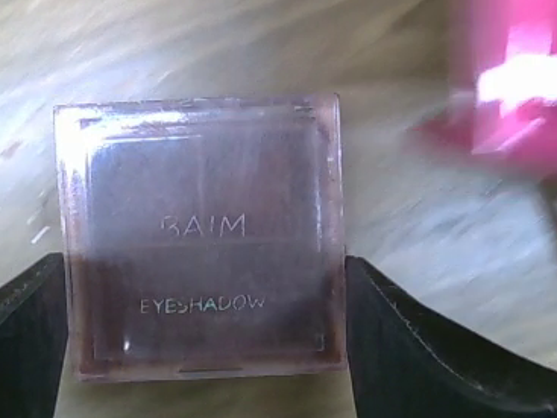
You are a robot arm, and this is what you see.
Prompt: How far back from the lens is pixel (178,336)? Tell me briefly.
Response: Somewhere near 14.0 cm.

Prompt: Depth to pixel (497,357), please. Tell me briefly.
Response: Close to 8.7 cm.

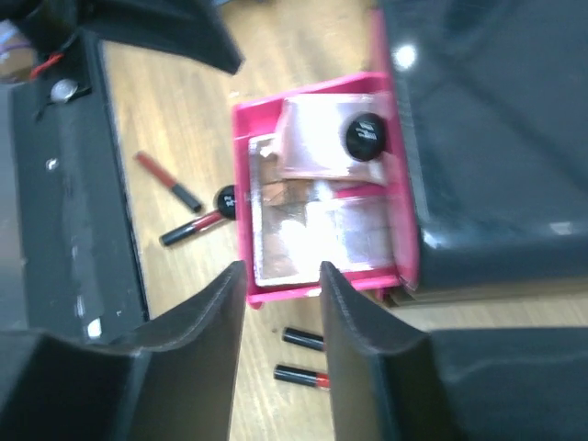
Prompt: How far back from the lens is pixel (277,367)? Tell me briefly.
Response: Somewhere near 32.7 cm.

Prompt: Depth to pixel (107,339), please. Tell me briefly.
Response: Close to 36.3 cm.

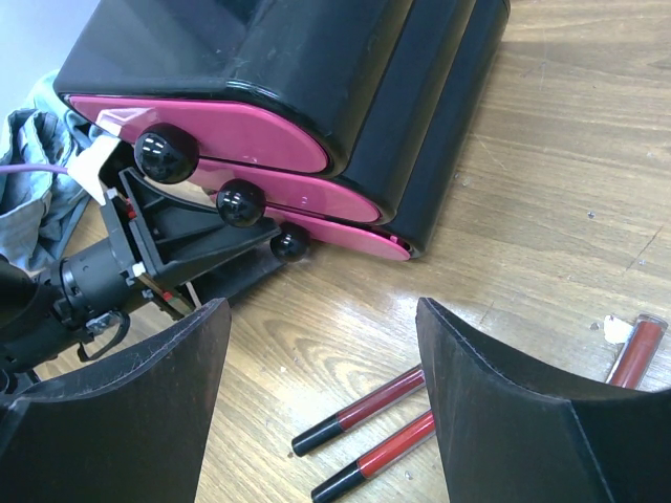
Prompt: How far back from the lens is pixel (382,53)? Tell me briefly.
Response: Somewhere near 17.4 cm.

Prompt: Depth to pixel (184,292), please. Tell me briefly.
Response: Close to 29.0 cm.

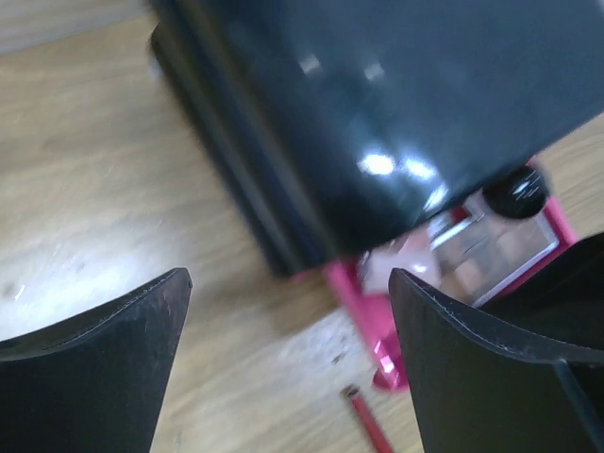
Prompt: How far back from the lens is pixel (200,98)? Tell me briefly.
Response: Somewhere near 24.0 cm.

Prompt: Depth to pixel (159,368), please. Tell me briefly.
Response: Close to 11.9 cm.

